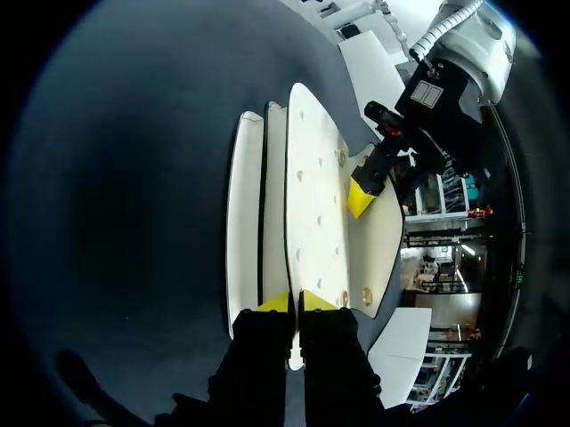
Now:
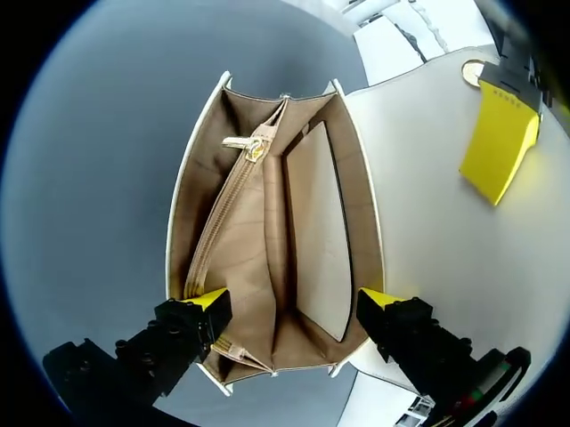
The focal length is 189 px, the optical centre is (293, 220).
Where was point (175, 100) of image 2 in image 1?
[218, 76]
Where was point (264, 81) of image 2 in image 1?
[289, 79]
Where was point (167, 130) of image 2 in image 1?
[214, 104]
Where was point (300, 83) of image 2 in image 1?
[313, 86]
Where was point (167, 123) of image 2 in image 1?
[213, 97]
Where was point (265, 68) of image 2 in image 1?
[288, 68]
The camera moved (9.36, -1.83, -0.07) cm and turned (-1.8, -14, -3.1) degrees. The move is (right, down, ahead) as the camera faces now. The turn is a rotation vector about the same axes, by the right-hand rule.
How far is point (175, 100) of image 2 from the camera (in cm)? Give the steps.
Same point in image 1: (218, 76)
Lens distortion: too large to triangulate
Depth ≈ 13.9 cm
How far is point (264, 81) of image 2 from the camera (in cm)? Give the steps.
Same point in image 1: (289, 79)
Lens distortion: too large to triangulate
Depth ≈ 19.6 cm
